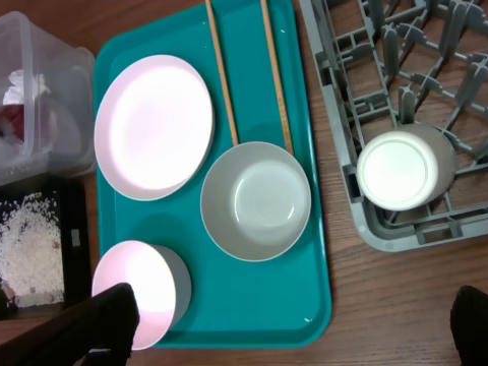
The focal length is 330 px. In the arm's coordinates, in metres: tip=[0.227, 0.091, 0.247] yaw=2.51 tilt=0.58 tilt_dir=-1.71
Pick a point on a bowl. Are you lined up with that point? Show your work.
Bowl: at (256, 194)
Where the gripper would land: (368, 235)
Gap right in the picture: about -0.123 m
Gap up in the picture: about 0.041 m
Picture right, in the arm's axes = (cos(yaw), sin(yaw)) = (cos(2.51), sin(2.51)) = (-0.807, 0.590)
Picture up, in the arm's axes = (-sin(yaw), cos(yaw)) = (-0.590, -0.807)
Move = gap right * picture right + gap up * picture up = -0.123 * (-0.807, 0.590) + 0.041 * (-0.590, -0.807) = (0.075, -0.106) m
Goal = tip + move = (0.227, 0.091) + (0.075, -0.106) = (0.302, -0.015) m
Distance to move = sqrt(0.075^2 + (-0.106)^2) = 0.130 m
Lined up (within 0.02 m)? 0.130 >= 0.02, so no
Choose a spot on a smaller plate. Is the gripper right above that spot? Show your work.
Smaller plate: at (155, 126)
Where the gripper would land: (368, 235)
Gap right in the picture: about -0.272 m
Gap up in the picture: about 0.131 m
Picture right, in the arm's axes = (cos(yaw), sin(yaw)) = (cos(2.51), sin(2.51)) = (-0.807, 0.590)
Picture up, in the arm's axes = (-sin(yaw), cos(yaw)) = (-0.590, -0.807)
Move = gap right * picture right + gap up * picture up = -0.272 * (-0.807, 0.590) + 0.131 * (-0.590, -0.807) = (0.142, -0.266) m
Goal = tip + move = (0.227, 0.091) + (0.142, -0.266) = (0.369, -0.175) m
Distance to move = sqrt(0.142^2 + (-0.266)^2) = 0.302 m
Lined up (within 0.02 m)? 0.302 >= 0.02, so no
